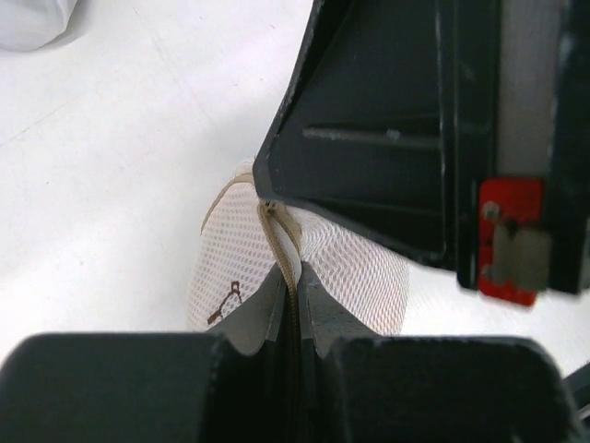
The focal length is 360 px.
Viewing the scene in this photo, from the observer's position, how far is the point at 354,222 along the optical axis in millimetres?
87

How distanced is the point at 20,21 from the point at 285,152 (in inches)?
13.63

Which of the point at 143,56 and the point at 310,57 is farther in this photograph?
the point at 143,56

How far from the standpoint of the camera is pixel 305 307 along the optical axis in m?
0.10

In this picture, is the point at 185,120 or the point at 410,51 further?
the point at 185,120

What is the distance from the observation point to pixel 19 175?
34.1 centimetres

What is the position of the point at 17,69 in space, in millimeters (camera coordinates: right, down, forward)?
(-265, -156, 348)

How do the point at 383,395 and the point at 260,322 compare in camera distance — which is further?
the point at 260,322

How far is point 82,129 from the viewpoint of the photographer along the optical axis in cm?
34.0

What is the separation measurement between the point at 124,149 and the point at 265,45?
0.16 metres

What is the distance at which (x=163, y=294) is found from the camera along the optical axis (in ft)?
1.06

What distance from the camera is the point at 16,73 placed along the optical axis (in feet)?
1.14

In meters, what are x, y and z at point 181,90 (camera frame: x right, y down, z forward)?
(-0.103, -0.130, 0.336)

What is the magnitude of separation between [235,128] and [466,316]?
260 mm

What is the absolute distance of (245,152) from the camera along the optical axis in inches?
12.87

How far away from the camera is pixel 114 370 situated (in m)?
0.03

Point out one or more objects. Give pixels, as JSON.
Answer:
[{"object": "laundry bag", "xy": [354, 269]}]
